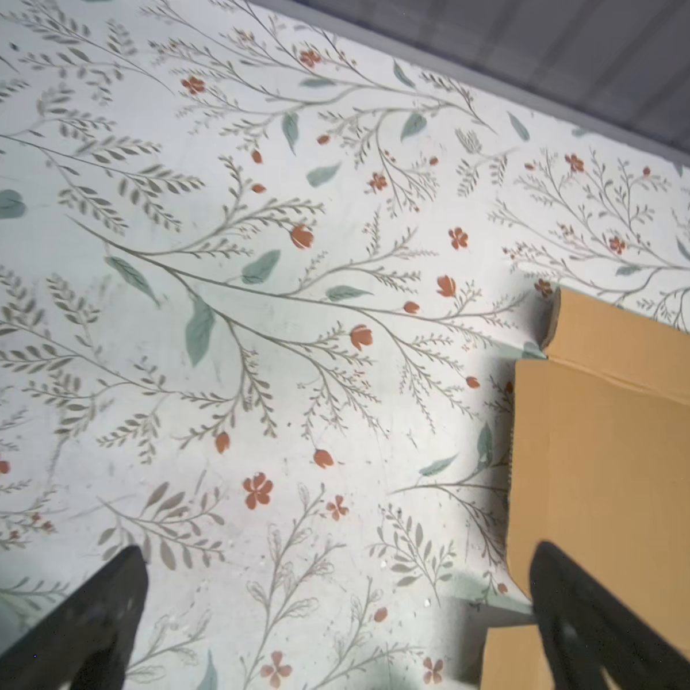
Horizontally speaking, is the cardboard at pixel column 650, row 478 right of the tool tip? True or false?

true

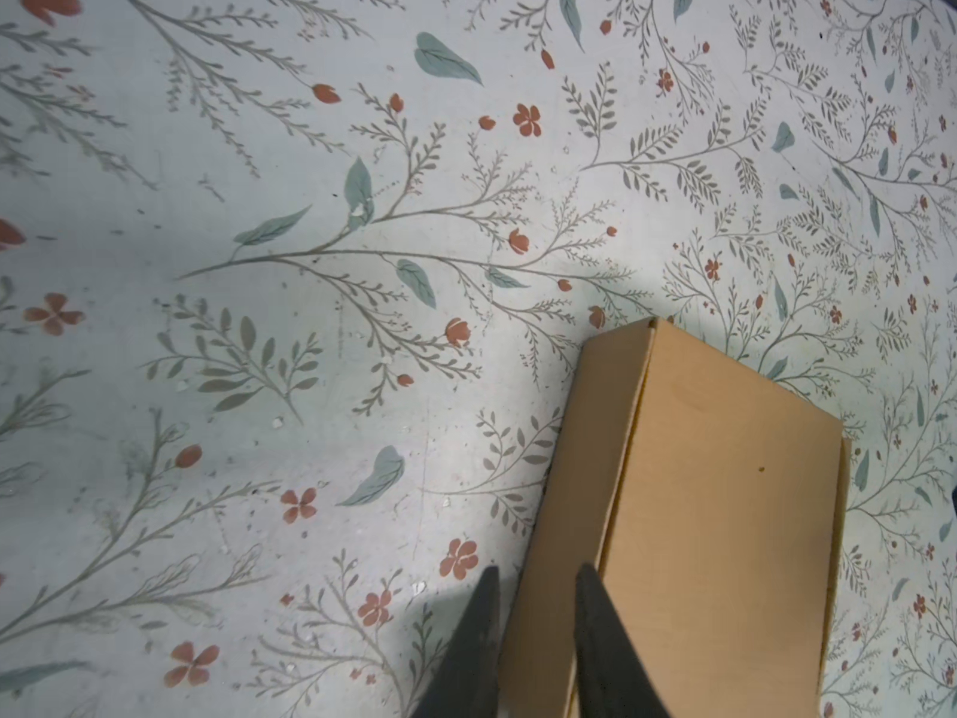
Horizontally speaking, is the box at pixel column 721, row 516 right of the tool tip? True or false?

true

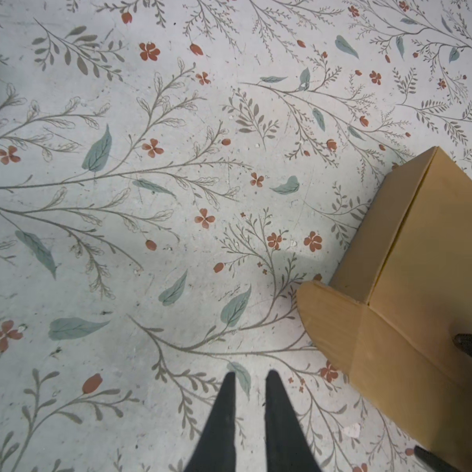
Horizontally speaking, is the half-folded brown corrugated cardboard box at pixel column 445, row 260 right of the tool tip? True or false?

true

